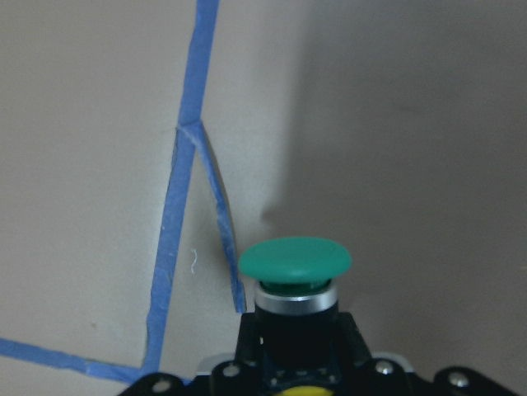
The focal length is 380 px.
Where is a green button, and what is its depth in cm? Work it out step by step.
Pixel: (299, 260)
Endpoints: (240, 258), (350, 263)
Apparent size = sqrt((350 - 240)^2 + (263 - 258)^2) = 110 px
Physical size ≈ 4.3 cm
Depth = focal length * physical size / apparent size = 380 * 4.3 / 110 = 14.9 cm
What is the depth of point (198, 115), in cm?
17.4
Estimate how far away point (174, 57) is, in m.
0.171
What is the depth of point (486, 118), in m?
0.167
